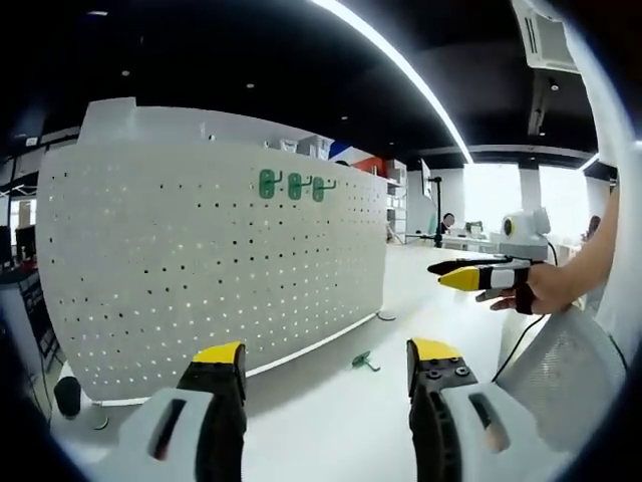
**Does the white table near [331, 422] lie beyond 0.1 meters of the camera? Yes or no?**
yes

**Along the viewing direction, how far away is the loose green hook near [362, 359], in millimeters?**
353

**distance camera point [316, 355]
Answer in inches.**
14.9

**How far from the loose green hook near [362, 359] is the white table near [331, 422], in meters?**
0.155

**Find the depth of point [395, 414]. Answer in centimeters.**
21.8

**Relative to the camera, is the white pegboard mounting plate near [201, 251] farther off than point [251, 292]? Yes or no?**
no

